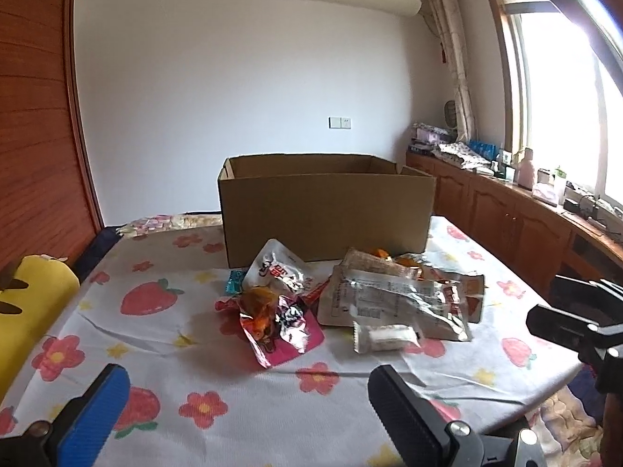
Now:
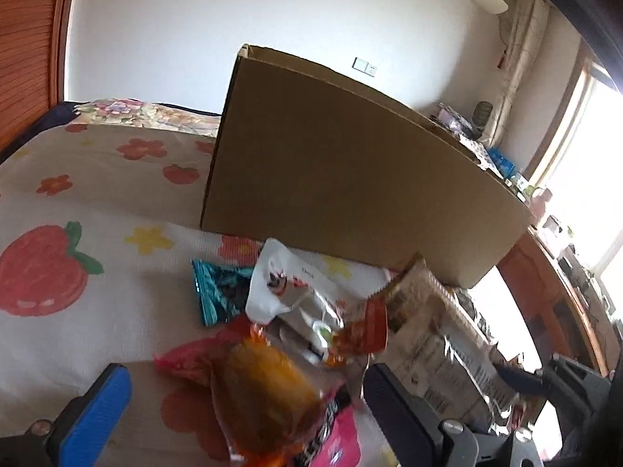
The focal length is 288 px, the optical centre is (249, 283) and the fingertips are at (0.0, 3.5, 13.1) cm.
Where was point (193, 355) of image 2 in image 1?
[230, 301]
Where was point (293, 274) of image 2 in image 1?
[278, 261]
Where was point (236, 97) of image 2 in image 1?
[225, 201]
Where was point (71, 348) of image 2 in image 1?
[174, 318]
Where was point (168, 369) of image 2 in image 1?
[220, 310]
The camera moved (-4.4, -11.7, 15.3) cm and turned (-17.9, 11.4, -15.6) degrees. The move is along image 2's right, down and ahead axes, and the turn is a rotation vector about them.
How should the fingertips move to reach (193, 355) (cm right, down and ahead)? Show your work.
In image 1: (230, 301)
Lens distortion: small
Without the rotation = (230, 301) rotated by (17.9, -11.4, 15.6) degrees = (178, 195)
Disparity in y = 195 - 355 = -160 px
Pixels from centre = 195 - 283 = -88 px
Depth = (focal length * move down - pixels from centre * move ahead) / disparity = (288 * (-11.7) - (-88) * 15.3) / (-160) = (-3369.6 - (-1346.4)) / (-160) = -2023.2 / (-160) = 12.6 cm
Right of the camera ≈ -2.5 cm
Down from the camera ≈ 3.3 cm
From the fingertips = (right, down, depth) - fingertips = (-2.5, 3.3, 12.6) - (0.0, 3.5, 13.1) = (-2.5, -0.2, -0.5) cm
Is that point where the fingertips would close? maybe
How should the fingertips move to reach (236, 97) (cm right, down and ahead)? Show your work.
In image 1: (225, 201)
Lens distortion: large, but it mostly cancels out here
Without the rotation = (225, 201) rotated by (17.9, -11.4, 15.6) degrees = (199, 73)
Disparity in x = 199 - 236 = -37 px
Pixels from centre = 199 - 249 = -50 px
Depth = (focal length * move right - pixels from centre * move ahead) / disparity = (288 * (-4.4) - (-50) * 15.3) / (-37) = (-1267.2 - (-765)) / (-37) = -502.2 / (-37) = 13.6 cm
Right of the camera ≈ -0.7 cm
Down from the camera ≈ -10.4 cm
From the fingertips = (right, down, depth) - fingertips = (-0.7, -10.4, 13.6) - (0.0, 3.5, 13.1) = (-0.7, -13.9, 0.5) cm
Is that point where the fingertips would close? no
